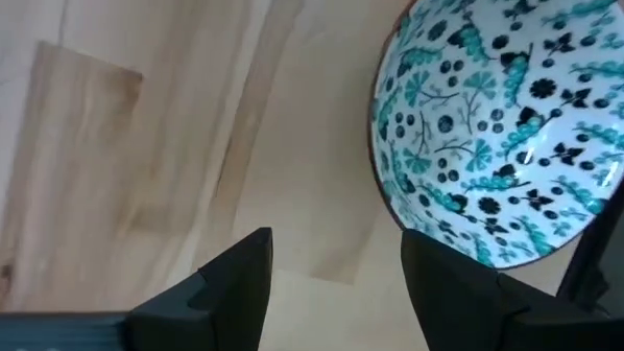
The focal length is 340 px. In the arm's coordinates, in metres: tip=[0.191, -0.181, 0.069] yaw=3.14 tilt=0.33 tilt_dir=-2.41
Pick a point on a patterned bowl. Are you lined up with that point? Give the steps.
Patterned bowl: pixel (507, 97)
Spot straight below the gripper: (296, 206)
Error right in the image ≈ 0.101 m
Error up in the image ≈ 0.056 m
Image right, in the arm's axes = (cos(yaw), sin(yaw)) = (cos(3.14), sin(3.14)) = (-1.000, 0.002)
Image up, in the arm's axes = (-sin(yaw), cos(yaw)) = (-0.002, -1.000)
Move = error right · image right + error up · image up = 0.101 · (-1.000, 0.002) + 0.056 · (-0.002, -1.000) = (-0.101, -0.056) m
Goal = tip + move = (0.191, -0.181) + (-0.101, -0.056) = (0.090, -0.237) m
Length of the move = √((-0.101)² + (-0.056)²) = 0.115 m
Lined up (within 0.02 m)? 0.115 ≥ 0.02, so no
